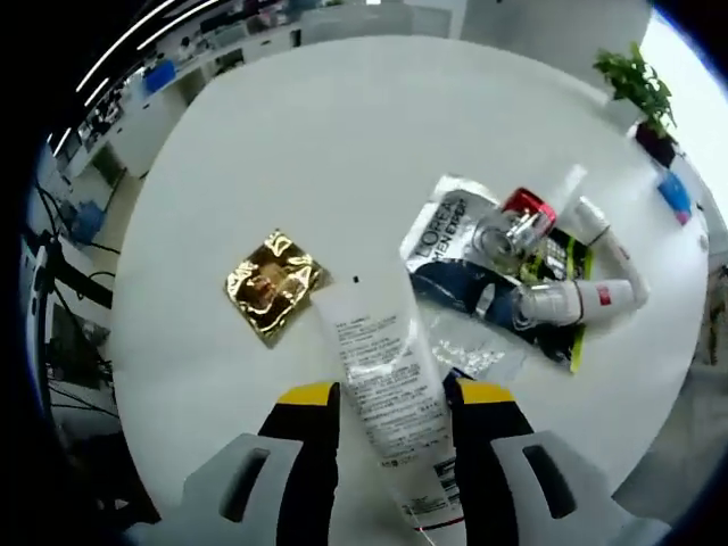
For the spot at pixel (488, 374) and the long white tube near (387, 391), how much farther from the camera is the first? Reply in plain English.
The depth of the spot at pixel (488, 374) minus the depth of the long white tube near (387, 391) comes out to 2.4cm.
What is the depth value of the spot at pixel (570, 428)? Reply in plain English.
The z-distance from the camera to the spot at pixel (570, 428) is 11.4cm.
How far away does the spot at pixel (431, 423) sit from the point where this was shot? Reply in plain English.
The photo places the spot at pixel (431, 423) at a depth of 9.8cm.
